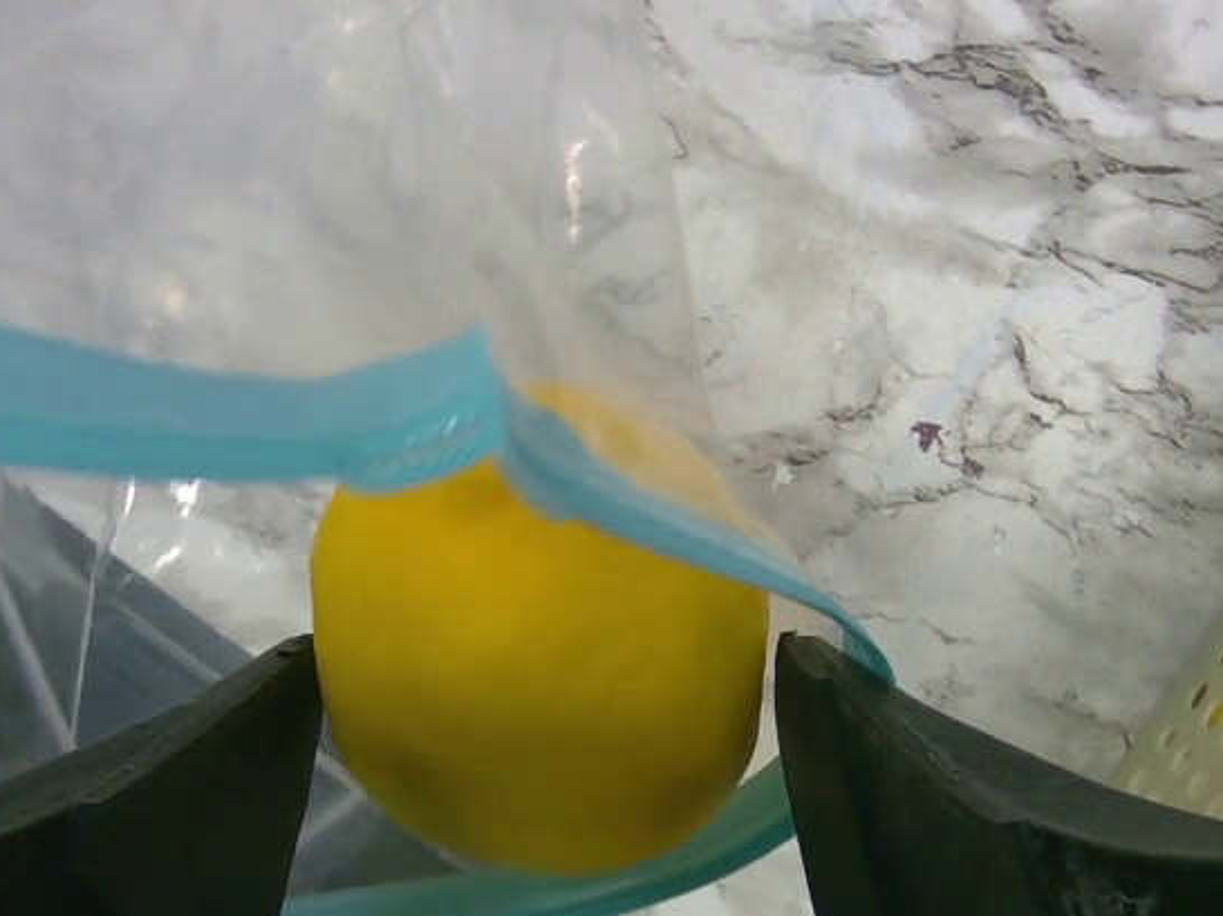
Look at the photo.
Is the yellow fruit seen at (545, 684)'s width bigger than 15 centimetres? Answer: No.
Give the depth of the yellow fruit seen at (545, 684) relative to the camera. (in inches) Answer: Roughly 4.9 inches.
